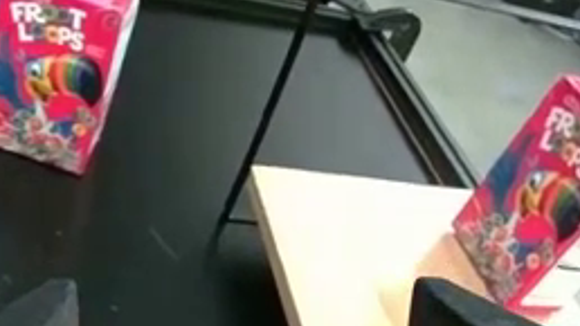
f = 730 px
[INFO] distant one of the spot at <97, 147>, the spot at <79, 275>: the spot at <97, 147>
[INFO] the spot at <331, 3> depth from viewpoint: 78.4cm
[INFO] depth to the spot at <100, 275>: 41.0cm
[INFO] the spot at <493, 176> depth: 46.4cm
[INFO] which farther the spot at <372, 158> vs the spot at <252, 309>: the spot at <372, 158>
